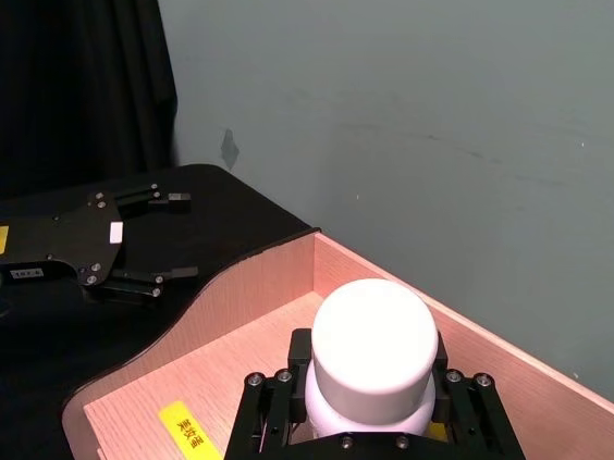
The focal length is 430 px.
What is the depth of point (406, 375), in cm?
10.9
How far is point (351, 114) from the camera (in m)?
0.508
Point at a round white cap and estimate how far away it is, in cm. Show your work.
Location: (373, 330)
Edge pixels: (375, 280), (375, 424)
Span in the image = 424 - 280 = 144 px
Actual span ≈ 4.0 cm
Depth = focal length · actual span / span in the image = 430 · 4.0 / 144 = 11.9 cm
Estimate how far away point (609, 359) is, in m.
0.356
